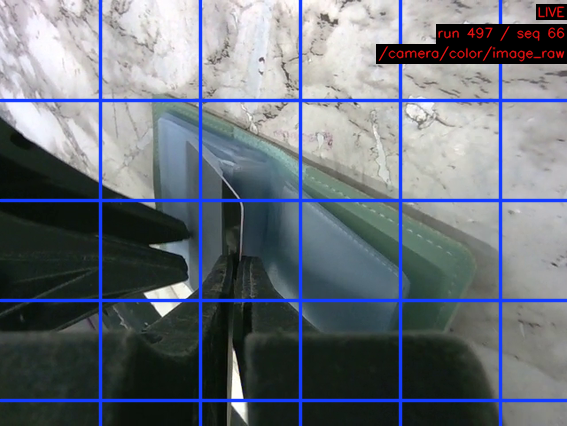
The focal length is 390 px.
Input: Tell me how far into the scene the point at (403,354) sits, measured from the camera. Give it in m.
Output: 0.033
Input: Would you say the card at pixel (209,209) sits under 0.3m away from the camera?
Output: Yes
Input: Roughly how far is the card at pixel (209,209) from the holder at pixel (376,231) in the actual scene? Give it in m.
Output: 0.072
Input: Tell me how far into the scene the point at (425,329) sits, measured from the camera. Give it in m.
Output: 0.118
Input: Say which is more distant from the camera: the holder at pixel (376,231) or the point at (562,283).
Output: holder at pixel (376,231)
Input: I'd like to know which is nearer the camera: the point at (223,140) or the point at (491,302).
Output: point at (491,302)
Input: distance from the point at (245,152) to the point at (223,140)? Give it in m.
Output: 0.014
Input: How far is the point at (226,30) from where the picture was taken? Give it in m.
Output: 0.145
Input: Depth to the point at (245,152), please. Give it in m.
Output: 0.150
